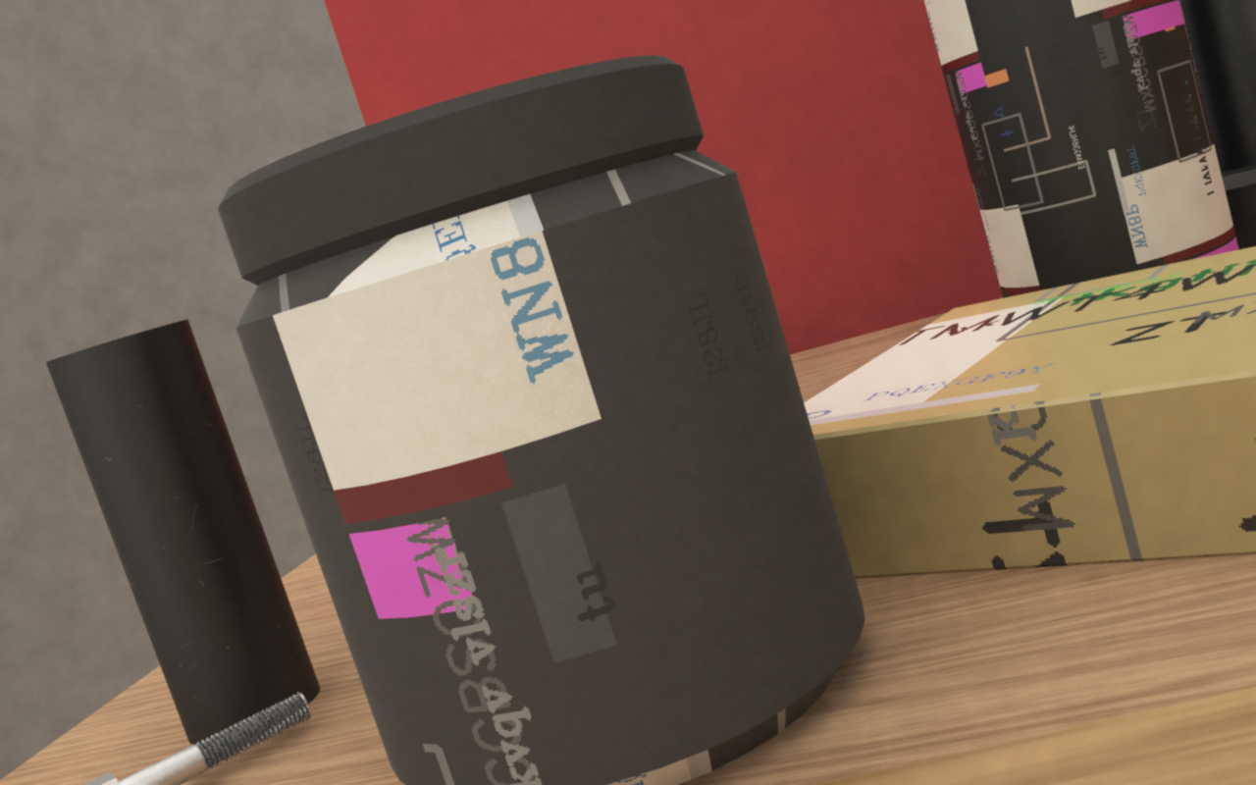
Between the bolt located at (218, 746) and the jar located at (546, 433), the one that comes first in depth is the jar.
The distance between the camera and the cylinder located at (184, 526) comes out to 10.0 in.
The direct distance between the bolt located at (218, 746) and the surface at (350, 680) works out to 1.6 in.
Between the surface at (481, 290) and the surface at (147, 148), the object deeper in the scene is the surface at (147, 148).
